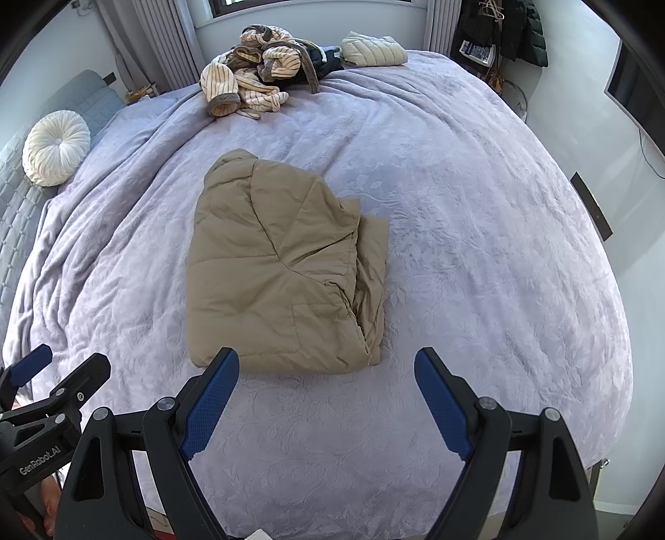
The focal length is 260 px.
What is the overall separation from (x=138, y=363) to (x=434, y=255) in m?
0.59

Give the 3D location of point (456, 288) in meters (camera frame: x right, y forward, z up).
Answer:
(0.222, 0.398, -0.010)

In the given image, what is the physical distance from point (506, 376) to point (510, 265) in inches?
8.32

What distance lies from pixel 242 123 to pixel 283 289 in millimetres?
651

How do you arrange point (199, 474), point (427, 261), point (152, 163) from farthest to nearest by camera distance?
point (152, 163)
point (427, 261)
point (199, 474)

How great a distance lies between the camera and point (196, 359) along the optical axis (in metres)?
0.32

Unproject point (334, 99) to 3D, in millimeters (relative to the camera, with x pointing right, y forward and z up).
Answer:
(26, 666, 578)

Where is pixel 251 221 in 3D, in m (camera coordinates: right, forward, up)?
(-0.101, 0.330, 0.082)

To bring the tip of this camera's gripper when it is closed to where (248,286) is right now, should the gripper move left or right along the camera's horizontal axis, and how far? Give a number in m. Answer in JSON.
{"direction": "left", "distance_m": 0.096}

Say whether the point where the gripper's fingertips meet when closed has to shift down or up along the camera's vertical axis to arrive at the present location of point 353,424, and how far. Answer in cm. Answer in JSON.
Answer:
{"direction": "down", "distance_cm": 16.4}

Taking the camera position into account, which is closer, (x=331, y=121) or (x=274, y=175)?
(x=274, y=175)

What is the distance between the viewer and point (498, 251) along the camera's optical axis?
0.41m

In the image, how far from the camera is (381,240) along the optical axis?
0.38 metres

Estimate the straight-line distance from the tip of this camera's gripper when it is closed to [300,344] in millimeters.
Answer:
165

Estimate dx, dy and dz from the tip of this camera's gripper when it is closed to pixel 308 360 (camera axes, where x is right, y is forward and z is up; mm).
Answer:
(-21, 151, -51)

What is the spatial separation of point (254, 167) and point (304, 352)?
0.869 ft

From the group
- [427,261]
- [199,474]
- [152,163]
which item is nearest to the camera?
[199,474]

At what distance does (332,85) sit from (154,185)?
2.198 feet

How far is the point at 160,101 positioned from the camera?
89.3 centimetres

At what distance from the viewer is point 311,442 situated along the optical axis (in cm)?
31.2

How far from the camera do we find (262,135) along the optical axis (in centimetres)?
61.9

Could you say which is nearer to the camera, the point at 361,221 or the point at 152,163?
the point at 361,221

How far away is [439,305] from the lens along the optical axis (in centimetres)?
38.9

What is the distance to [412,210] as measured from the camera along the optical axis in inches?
18.41

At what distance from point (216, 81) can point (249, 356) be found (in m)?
0.92

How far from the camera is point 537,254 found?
0.40m

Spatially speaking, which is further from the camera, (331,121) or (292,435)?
(331,121)
